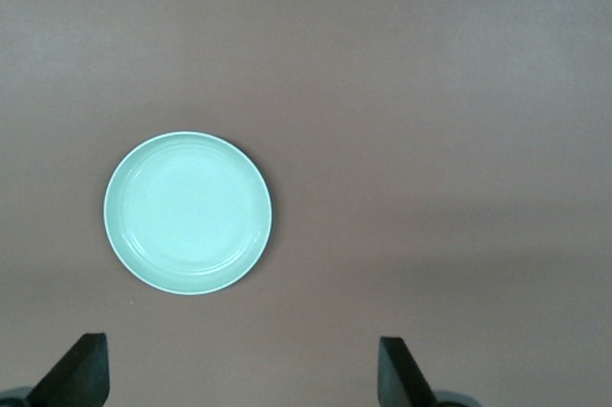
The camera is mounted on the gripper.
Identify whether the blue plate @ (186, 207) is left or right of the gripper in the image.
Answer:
left
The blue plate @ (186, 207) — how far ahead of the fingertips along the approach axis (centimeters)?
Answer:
40.2
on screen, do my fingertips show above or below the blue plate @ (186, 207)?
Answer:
below
